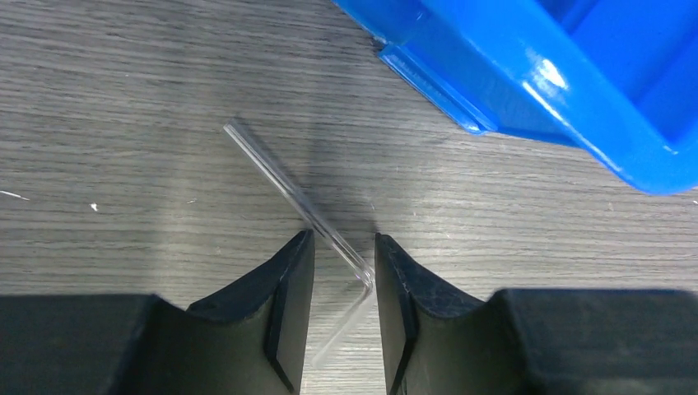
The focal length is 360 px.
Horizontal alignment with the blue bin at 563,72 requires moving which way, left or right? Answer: Right!
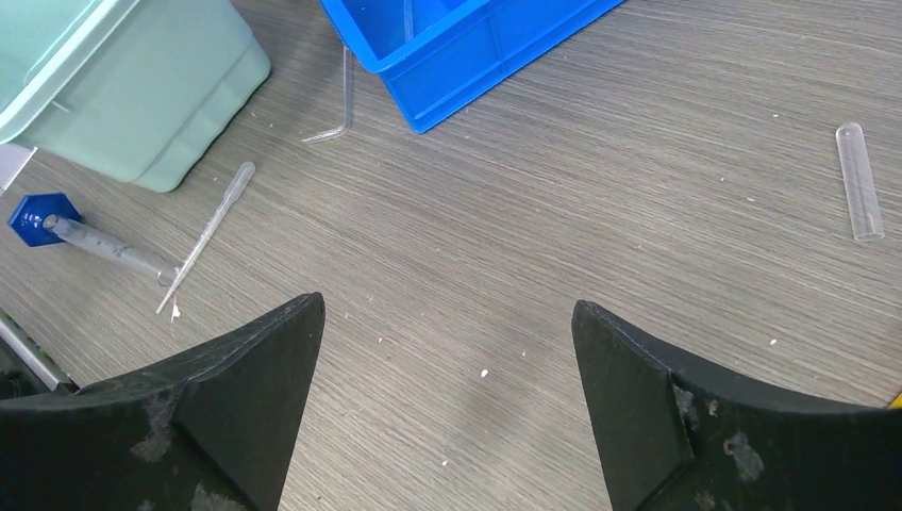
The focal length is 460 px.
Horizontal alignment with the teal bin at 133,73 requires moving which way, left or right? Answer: Left!
